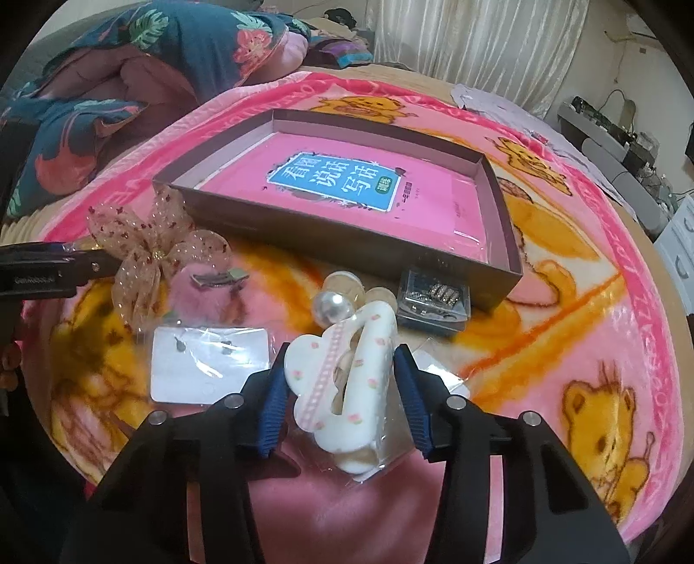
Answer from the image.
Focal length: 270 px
Question: How much distance separates the camera from the spot at pixel 260,367 in centimetres?
Answer: 12 centimeters

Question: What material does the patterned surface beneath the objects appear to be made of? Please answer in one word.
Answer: Fabric

Question: Say the depth of the sheer bow hair clip located at 152,242. (Unit: centimetres)
Answer: 14 centimeters

Question: Estimate the camera's range to the white earring card located at 203,369. (Unit: centimetres)
Answer: 11 centimeters

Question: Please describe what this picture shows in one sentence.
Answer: A gripper holds a white hair clip with a pink pattern above a pink bear-print blanket, on which lie a sheer bow, a white card, a small clear container and an open box with a pink item inside.

Question: Out of the spot located at 203,295 and the brown open box located at 347,242, which is closer in?
Answer: the spot located at 203,295

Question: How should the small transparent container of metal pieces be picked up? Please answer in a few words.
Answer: Gently by its sides, kept level.

